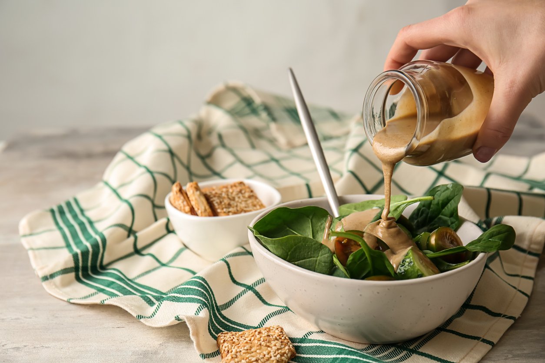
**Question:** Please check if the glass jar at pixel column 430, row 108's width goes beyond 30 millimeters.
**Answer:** Yes.

